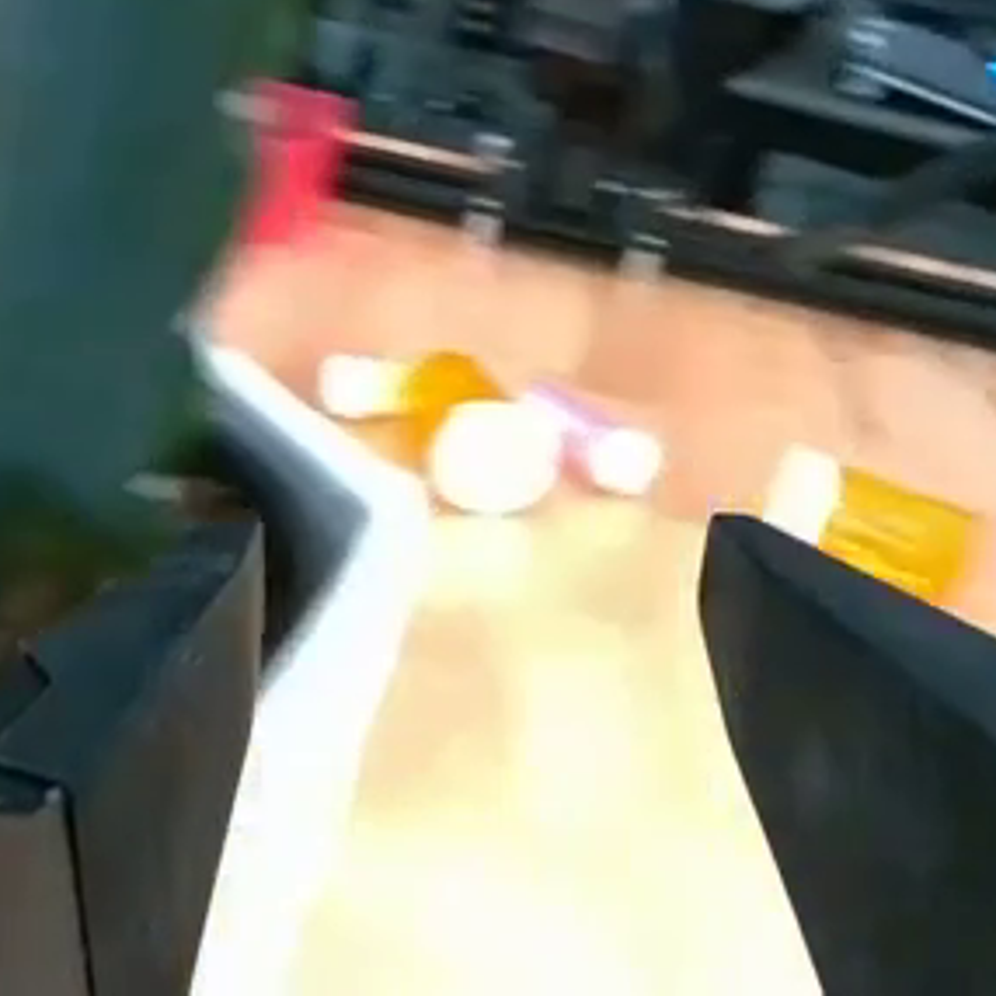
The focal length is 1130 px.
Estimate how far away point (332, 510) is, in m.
0.192
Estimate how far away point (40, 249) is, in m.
0.126
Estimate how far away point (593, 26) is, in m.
0.677
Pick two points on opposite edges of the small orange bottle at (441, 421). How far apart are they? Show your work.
True span ≈ 5.2 cm
Opposite edges: (411, 461), (483, 367)
Span in the image = √((483 − 411)² + (461 − 367)²) = 118 px
